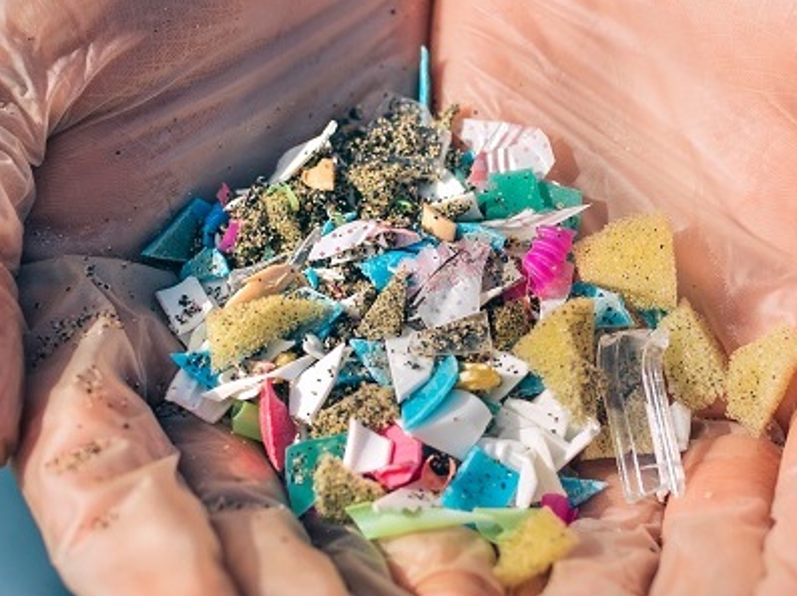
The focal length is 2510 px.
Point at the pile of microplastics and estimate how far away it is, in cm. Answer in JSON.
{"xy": [444, 332], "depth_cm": 43.2}
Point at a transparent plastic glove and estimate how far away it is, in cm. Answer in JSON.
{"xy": [159, 95], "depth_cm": 42.6}
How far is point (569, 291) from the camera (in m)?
0.438
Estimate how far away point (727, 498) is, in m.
0.392
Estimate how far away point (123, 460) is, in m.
0.380
